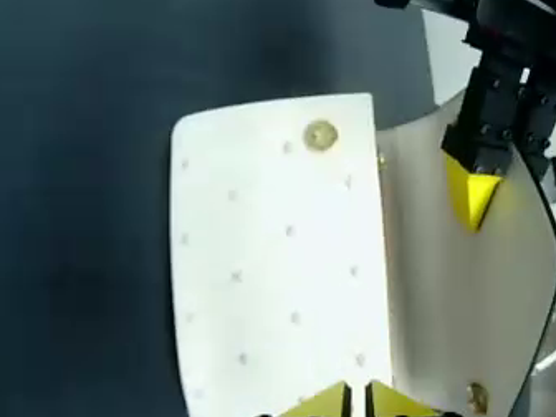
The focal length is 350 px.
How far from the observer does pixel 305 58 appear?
0.331 metres

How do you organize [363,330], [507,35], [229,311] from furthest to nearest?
1. [229,311]
2. [363,330]
3. [507,35]

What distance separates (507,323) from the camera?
132mm

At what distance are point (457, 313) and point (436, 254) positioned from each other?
38 mm

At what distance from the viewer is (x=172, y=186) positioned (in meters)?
0.228

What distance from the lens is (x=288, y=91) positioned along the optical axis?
1.027 ft

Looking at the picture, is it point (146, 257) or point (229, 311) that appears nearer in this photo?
point (229, 311)

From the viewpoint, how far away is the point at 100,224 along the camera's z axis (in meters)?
0.216

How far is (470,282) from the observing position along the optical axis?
160 mm

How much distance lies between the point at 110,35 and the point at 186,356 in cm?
24.7

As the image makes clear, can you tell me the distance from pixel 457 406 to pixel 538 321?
0.281 feet

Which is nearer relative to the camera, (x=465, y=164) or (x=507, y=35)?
(x=507, y=35)

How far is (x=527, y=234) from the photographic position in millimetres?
125

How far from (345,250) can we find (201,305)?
0.305 ft

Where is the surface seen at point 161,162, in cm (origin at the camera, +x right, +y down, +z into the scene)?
(-8.6, -3.4, 24.5)

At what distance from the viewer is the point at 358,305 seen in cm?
17.7

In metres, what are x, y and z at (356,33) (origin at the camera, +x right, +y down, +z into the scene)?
(0.083, -0.213, 0.380)

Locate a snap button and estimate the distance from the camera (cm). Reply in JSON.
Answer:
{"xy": [320, 136], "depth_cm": 20.0}
